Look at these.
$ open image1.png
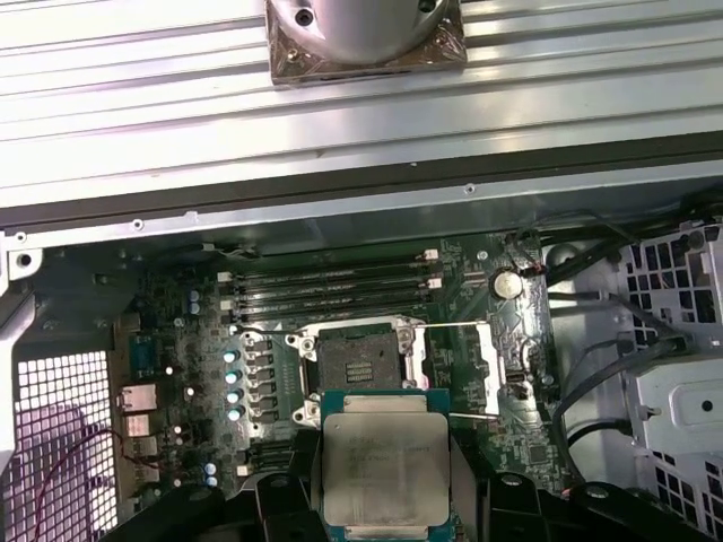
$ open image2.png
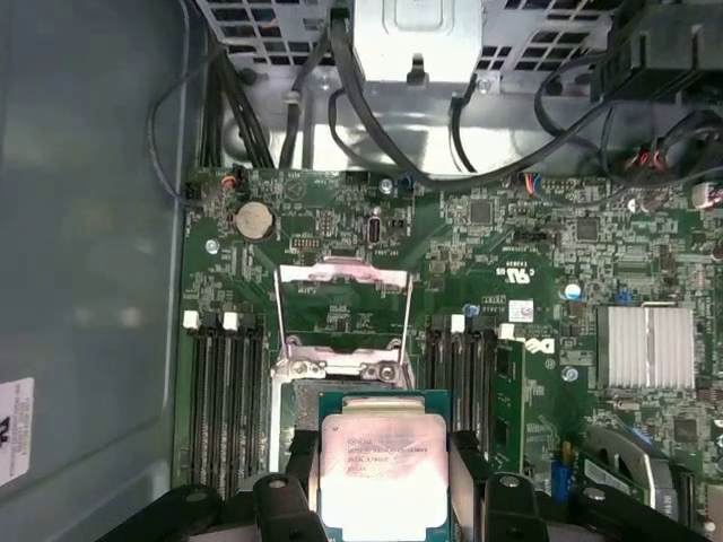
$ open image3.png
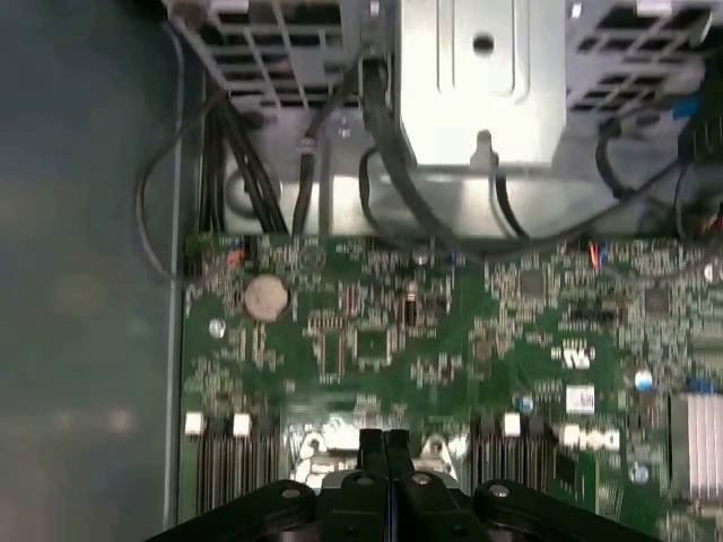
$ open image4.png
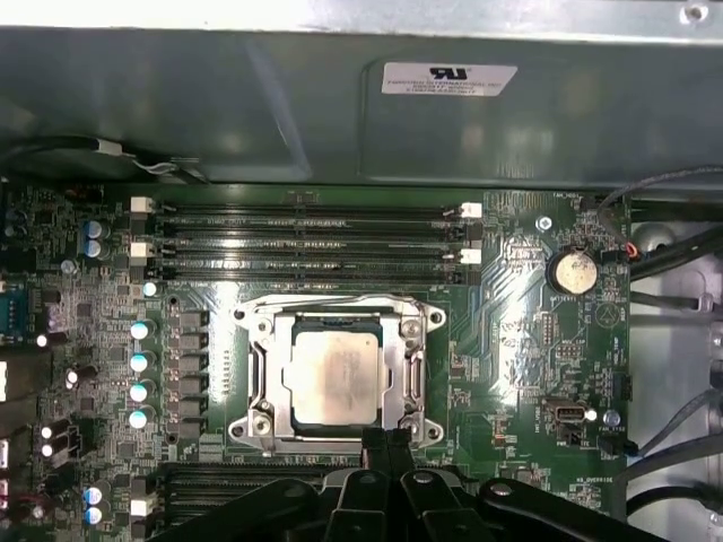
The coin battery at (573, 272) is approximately 2.4 centimeters in width.
